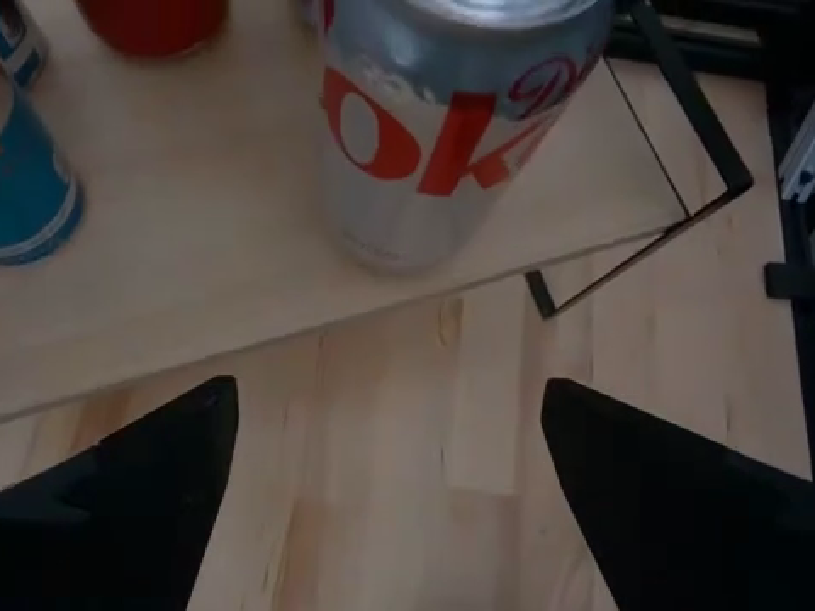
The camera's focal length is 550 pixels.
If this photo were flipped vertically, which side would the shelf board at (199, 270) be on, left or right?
Left
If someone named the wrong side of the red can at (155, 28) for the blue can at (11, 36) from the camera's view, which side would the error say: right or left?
Right
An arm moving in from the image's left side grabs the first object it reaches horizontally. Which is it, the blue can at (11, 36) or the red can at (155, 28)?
The blue can
